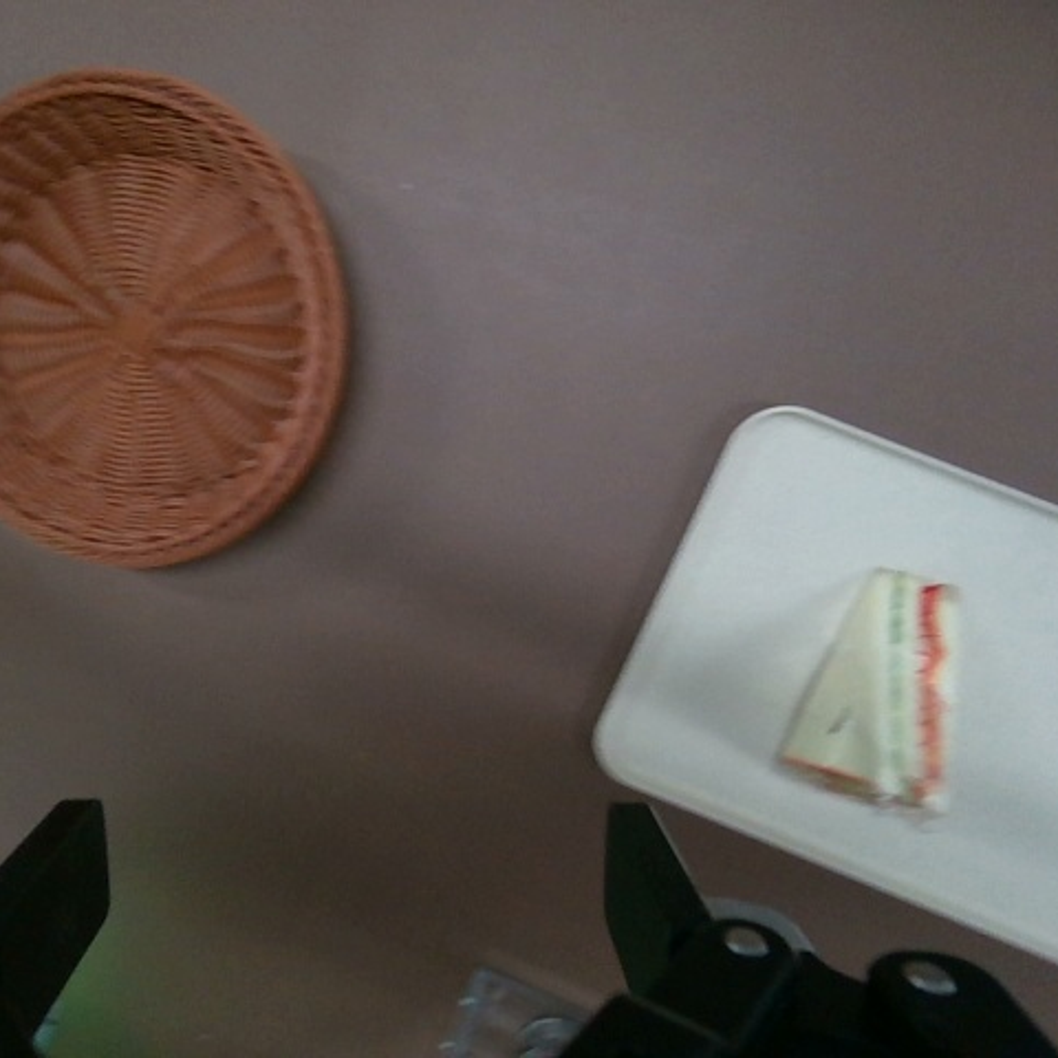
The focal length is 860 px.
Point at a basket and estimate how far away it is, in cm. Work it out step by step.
Pixel: (124, 318)
Opposite edges: (125, 73), (125, 567)
Apparent size = 567 - 73 = 494 px
Actual size ≈ 29.4 cm
Depth = focal length × actual size / apparent size = 860 × 29.4 / 494 = 51.2 cm
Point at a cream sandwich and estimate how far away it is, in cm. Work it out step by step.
Pixel: (880, 695)
Opposite edges: (857, 796), (912, 575)
Apparent size = √((912 - 857)² + (796 - 575)²) = 228 px
Actual size ≈ 13.9 cm
Depth = focal length × actual size / apparent size = 860 × 13.9 / 228 = 52.4 cm
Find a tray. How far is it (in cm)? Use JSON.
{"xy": [752, 640], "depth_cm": 54.7}
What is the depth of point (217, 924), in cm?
64.6
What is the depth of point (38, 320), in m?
0.57
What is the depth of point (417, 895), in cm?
61.6
